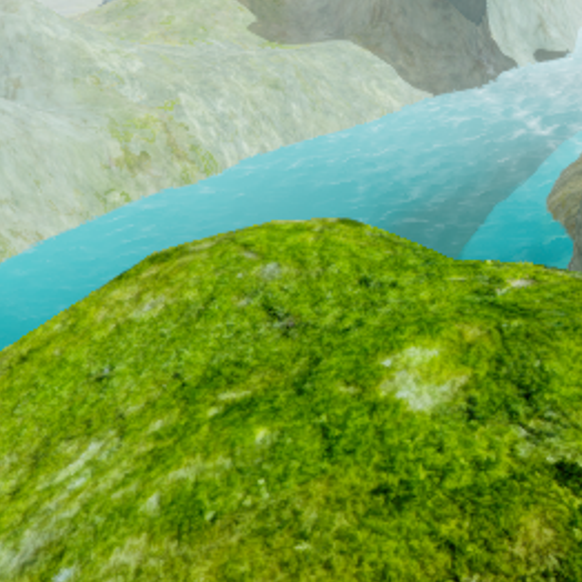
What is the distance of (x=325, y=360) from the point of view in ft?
5.73

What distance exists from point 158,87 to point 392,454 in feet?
143

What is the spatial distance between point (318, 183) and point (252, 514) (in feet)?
138

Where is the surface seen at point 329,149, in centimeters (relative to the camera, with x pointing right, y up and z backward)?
(249, 772, -4470)

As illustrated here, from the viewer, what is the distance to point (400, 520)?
1158mm

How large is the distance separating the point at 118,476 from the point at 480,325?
3.00 ft

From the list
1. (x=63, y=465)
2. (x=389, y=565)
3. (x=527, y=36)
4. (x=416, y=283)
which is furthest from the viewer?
(x=527, y=36)

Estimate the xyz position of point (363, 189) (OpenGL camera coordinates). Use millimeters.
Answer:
(4290, 5304, -42715)

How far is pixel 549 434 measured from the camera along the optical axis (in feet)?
4.08

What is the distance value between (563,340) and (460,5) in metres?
58.6

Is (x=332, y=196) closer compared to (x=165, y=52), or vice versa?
(x=332, y=196)

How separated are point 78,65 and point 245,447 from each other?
143 ft

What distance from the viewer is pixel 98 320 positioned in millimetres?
2524

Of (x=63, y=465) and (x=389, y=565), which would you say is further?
(x=63, y=465)

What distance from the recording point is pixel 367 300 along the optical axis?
2.12 m

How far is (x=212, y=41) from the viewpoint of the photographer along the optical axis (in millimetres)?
53208

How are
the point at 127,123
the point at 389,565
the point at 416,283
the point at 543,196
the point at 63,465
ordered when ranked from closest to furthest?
1. the point at 389,565
2. the point at 63,465
3. the point at 416,283
4. the point at 543,196
5. the point at 127,123

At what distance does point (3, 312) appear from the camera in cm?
3072

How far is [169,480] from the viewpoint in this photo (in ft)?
4.91

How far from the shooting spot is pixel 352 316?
2.03 m

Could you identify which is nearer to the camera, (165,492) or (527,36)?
(165,492)

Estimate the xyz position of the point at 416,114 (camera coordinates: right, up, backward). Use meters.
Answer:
(8.35, 10.80, -49.41)

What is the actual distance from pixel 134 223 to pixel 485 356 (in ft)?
117
